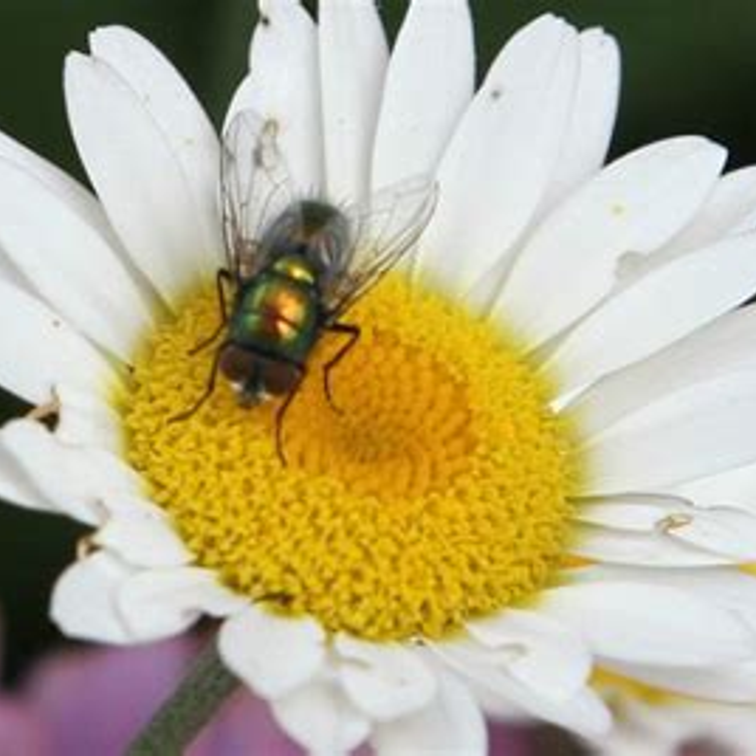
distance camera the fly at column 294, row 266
about 6.3 inches

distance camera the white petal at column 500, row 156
about 6.2 inches

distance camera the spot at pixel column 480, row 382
about 6.4 inches

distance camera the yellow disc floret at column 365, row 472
about 6.2 inches

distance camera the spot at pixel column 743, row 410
about 6.0 inches

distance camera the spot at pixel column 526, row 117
about 6.2 inches

